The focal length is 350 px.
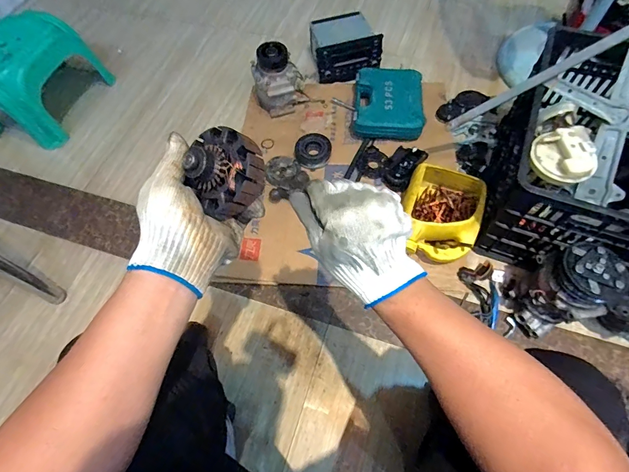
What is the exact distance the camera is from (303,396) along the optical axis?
0.761 m

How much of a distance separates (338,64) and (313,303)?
31.07 inches

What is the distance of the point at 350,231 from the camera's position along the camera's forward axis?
0.310m

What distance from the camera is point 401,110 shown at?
1039 millimetres

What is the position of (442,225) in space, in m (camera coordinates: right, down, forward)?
(0.297, -0.025, 0.821)

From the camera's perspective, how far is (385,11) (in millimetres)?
1421

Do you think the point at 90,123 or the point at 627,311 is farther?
the point at 90,123

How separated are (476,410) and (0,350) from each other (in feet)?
3.396

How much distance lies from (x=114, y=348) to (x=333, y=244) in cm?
19.5

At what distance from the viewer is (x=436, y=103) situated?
1.120 metres

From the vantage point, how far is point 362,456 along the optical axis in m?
0.707

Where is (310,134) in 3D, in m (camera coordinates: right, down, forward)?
(-0.011, -0.302, 1.050)

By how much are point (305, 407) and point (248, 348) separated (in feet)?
0.590

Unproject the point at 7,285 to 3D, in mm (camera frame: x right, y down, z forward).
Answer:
(-755, 122, 872)

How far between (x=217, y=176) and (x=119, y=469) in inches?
10.14

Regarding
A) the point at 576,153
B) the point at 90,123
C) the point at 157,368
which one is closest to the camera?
the point at 157,368

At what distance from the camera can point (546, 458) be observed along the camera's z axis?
24.4cm

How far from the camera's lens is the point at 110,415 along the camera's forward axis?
272 mm

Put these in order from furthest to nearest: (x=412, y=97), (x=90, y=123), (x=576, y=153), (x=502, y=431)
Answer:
1. (x=90, y=123)
2. (x=412, y=97)
3. (x=576, y=153)
4. (x=502, y=431)

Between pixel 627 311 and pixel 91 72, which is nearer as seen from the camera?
pixel 627 311

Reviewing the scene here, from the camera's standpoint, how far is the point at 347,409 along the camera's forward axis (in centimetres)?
74.5

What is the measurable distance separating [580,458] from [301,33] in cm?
149.7

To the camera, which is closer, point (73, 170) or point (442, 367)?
point (442, 367)
